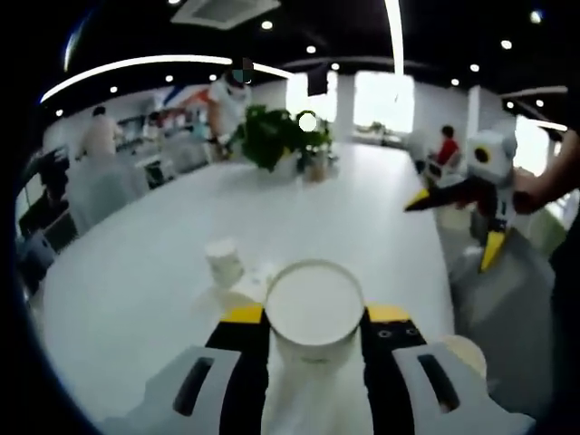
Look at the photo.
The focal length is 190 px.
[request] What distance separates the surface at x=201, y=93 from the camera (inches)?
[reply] 147.2 inches.
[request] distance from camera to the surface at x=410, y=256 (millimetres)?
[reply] 361 millimetres.
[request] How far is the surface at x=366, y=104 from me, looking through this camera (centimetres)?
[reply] Somewhere near 426.5 centimetres.
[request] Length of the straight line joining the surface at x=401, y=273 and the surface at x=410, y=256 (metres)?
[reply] 0.061 metres
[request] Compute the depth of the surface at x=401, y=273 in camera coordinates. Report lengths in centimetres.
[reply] 32.2 centimetres or so.
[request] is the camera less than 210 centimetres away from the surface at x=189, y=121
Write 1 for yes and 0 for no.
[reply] 0
